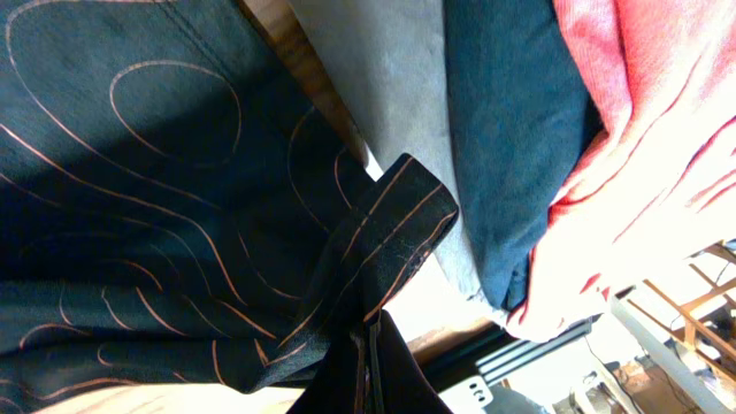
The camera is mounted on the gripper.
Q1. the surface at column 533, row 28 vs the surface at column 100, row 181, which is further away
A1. The surface at column 100, row 181.

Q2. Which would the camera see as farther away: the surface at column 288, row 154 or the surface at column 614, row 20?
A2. The surface at column 288, row 154.

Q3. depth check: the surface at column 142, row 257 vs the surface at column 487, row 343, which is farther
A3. The surface at column 487, row 343.

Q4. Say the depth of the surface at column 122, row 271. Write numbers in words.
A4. Sixteen centimetres.

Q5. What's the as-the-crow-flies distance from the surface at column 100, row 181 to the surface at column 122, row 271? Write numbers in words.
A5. Four centimetres.

